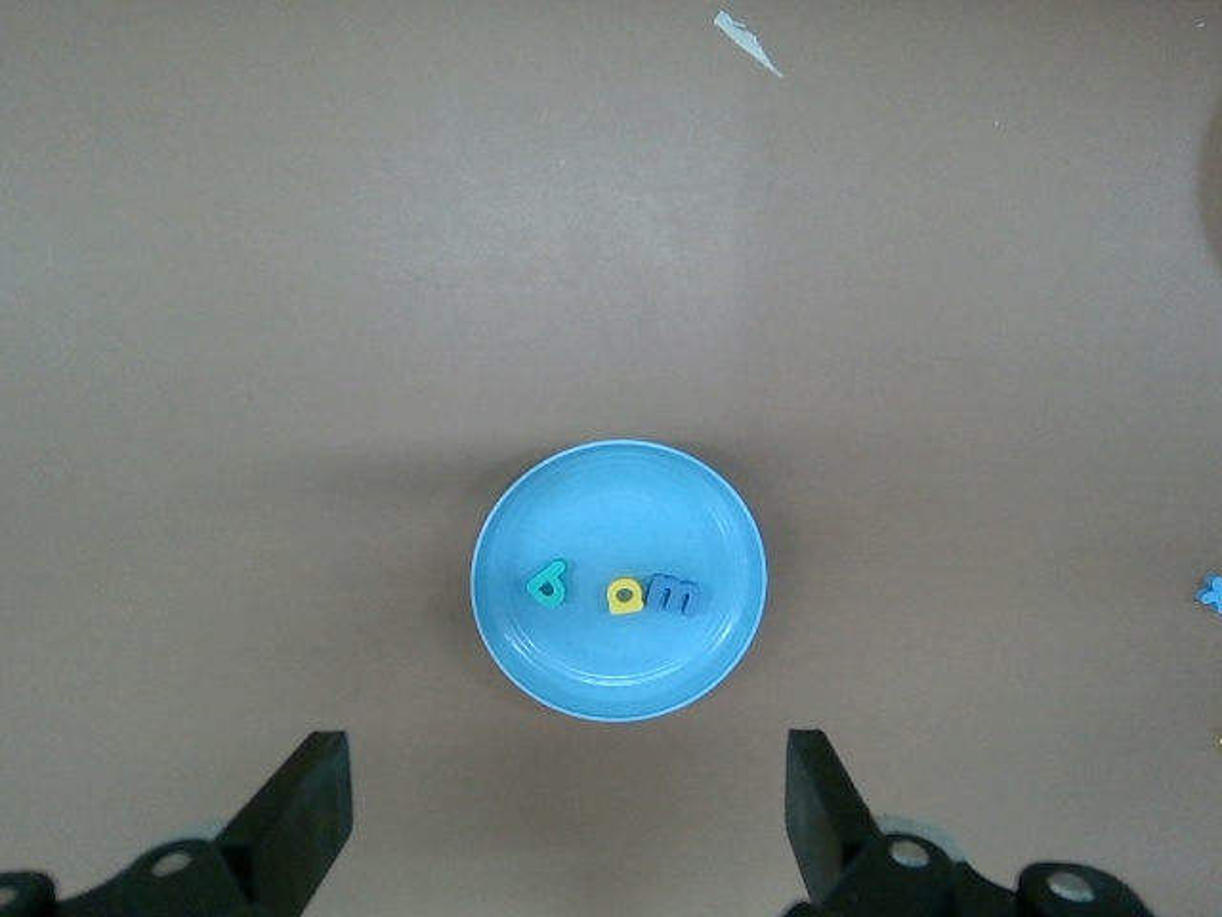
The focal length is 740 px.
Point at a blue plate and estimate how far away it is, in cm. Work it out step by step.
Location: (617, 507)
Endpoints: (472, 581), (764, 581)
Apparent span = 764 − 472 = 292 px
Real span ≈ 19.6 cm
Depth = focal length × real span / apparent span = 740 × 19.6 / 292 = 49.7 cm
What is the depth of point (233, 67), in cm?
44.4
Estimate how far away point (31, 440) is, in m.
0.478
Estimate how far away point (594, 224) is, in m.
0.474
